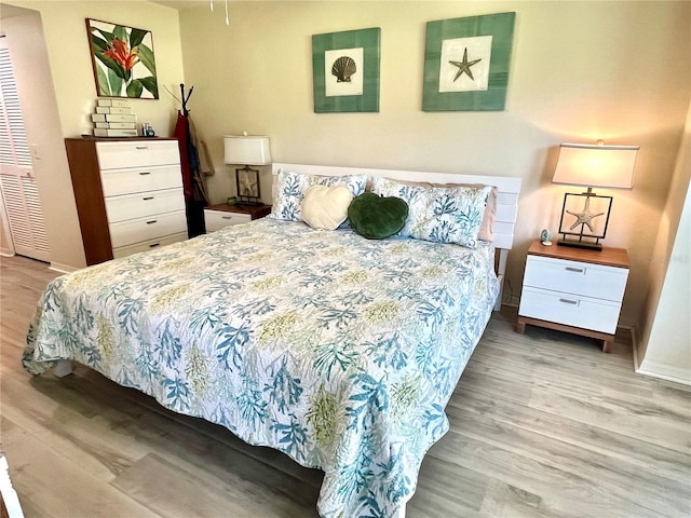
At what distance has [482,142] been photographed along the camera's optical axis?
3.00m

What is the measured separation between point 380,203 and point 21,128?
347 centimetres

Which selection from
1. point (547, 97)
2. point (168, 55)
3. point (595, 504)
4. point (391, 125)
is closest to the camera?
point (595, 504)

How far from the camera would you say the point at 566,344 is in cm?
266

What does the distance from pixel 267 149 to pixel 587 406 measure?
318cm

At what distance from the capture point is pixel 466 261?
2.31m

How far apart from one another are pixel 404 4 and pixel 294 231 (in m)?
1.86

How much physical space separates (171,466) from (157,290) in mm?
740

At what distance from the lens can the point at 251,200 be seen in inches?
162

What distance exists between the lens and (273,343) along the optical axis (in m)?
1.44

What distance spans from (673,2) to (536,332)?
210cm

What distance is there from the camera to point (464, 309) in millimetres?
1952

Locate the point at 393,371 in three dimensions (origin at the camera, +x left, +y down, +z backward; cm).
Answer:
(-16, 37, -133)

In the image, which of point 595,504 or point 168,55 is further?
point 168,55

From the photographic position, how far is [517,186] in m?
2.87

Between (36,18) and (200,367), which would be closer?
(200,367)

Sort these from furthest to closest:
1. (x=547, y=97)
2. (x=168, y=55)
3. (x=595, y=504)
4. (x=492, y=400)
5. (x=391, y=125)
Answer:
(x=168, y=55) → (x=391, y=125) → (x=547, y=97) → (x=492, y=400) → (x=595, y=504)

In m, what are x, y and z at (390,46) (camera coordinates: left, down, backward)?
(-0.34, -1.63, -3.14)

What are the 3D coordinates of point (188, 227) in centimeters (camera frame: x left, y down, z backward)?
(162, -33, -420)

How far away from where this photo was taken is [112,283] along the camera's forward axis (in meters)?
1.91

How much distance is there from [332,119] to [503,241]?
176 centimetres

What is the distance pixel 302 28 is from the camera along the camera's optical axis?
345 centimetres

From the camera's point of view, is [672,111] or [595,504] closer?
[595,504]
